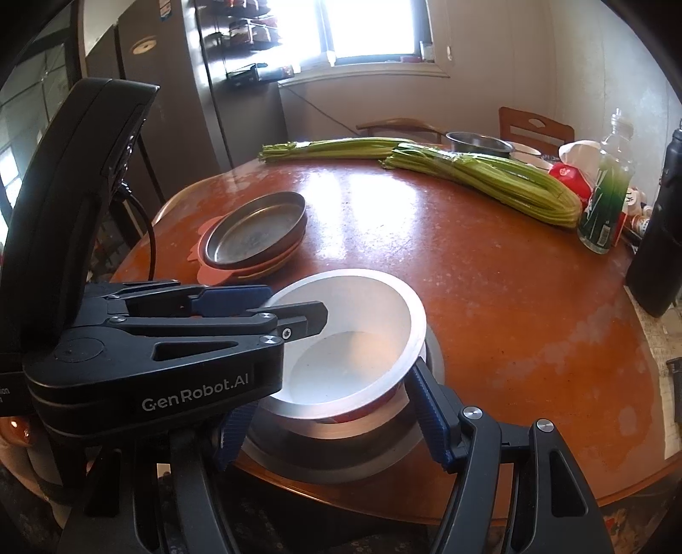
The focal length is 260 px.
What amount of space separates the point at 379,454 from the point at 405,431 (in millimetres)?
19

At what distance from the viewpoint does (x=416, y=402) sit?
0.315 feet

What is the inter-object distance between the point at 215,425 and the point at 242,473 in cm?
12.4

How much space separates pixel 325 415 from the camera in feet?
0.32

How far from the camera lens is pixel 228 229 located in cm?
33.8

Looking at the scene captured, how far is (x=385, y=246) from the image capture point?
30.9cm

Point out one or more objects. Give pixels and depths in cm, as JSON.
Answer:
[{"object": "steel plate", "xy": [255, 230], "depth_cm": 32.6}, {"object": "larger steel bowl", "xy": [341, 460], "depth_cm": 11.4}, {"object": "white bowl", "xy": [375, 307], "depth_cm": 16.6}]

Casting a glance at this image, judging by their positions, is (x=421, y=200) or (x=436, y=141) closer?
(x=421, y=200)

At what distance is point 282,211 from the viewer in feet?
1.10

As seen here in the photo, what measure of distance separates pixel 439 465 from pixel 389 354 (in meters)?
0.09

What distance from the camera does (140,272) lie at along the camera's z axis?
1.139 feet

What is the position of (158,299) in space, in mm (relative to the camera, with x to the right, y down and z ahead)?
(-96, 4, 118)

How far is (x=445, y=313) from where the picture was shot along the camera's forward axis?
0.23 metres

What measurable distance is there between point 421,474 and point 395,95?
1.48 metres

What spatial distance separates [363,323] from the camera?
17.2cm

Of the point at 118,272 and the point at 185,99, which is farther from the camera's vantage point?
the point at 185,99

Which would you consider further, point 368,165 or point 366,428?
point 368,165

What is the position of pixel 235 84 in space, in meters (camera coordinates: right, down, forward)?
(-0.419, -0.861, 0.778)
